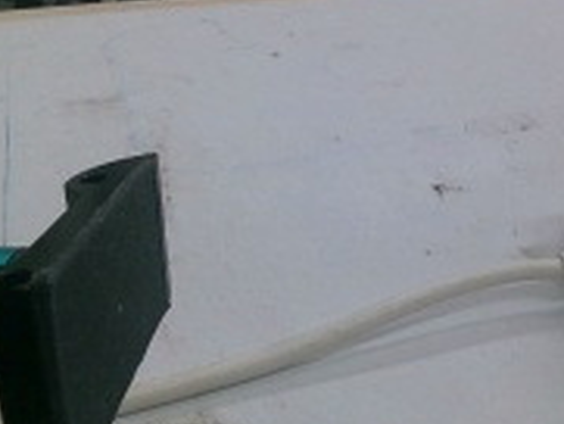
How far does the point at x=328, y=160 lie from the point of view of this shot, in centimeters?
I'd estimate 30 cm.
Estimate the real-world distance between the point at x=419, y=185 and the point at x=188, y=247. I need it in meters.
roughly 0.10 m
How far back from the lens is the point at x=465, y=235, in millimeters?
Around 259 mm.
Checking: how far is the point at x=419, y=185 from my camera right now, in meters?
Looks like 0.29 m.
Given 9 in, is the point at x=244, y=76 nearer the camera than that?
no
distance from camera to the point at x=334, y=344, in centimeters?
Roughly 21 cm.
